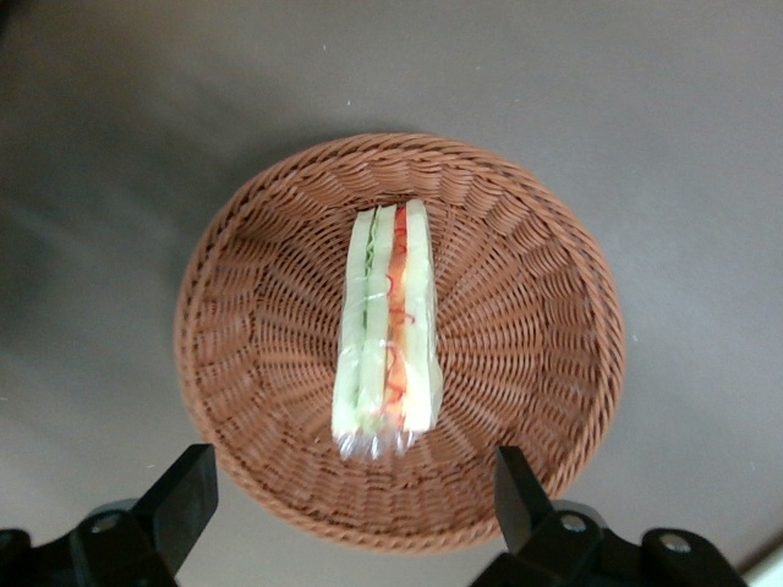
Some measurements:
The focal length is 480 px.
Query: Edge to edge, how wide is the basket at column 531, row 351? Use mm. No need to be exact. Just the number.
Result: 289
